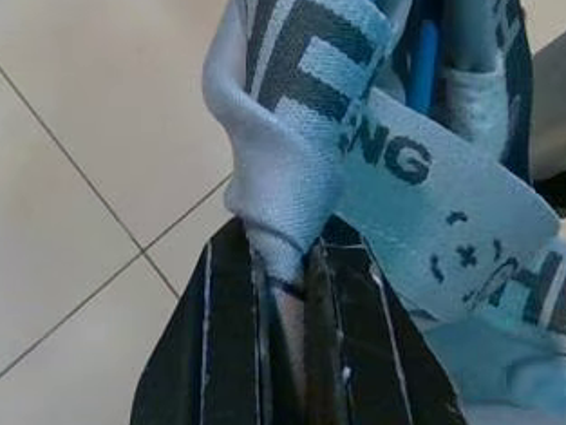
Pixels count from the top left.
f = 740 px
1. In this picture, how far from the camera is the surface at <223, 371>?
Approx. 7.6 centimetres.
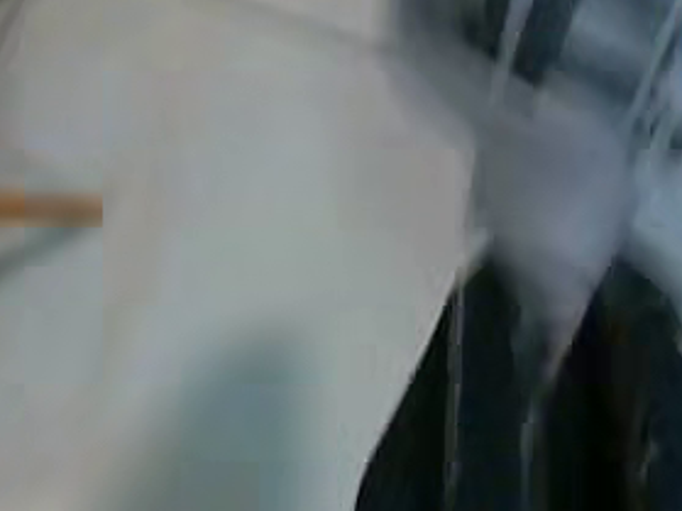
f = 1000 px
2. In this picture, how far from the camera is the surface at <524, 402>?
Approx. 7.6 centimetres.
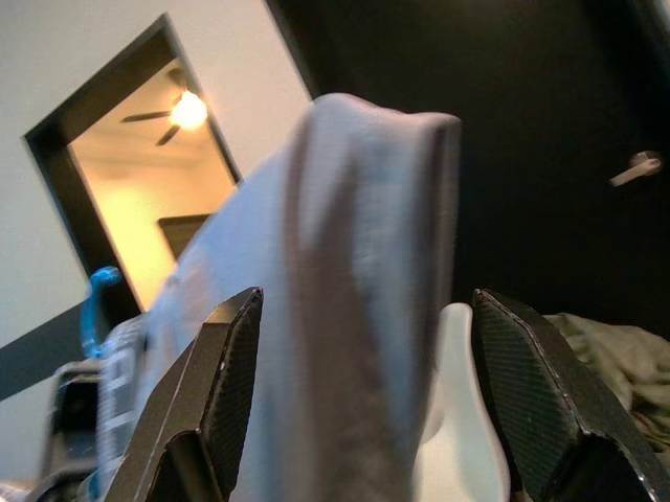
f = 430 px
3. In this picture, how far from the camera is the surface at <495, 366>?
Approx. 10.0 centimetres.
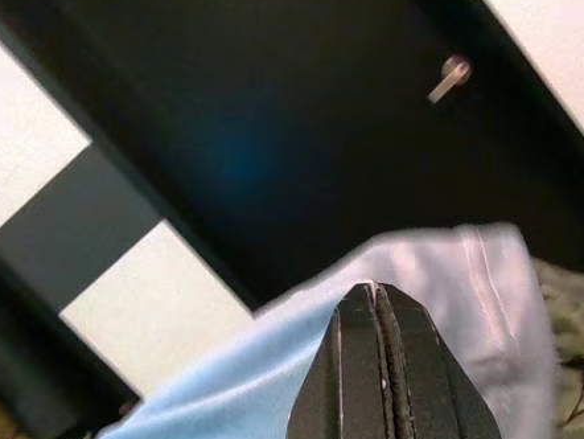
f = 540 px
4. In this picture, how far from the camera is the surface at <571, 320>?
Approx. 89.2 centimetres.
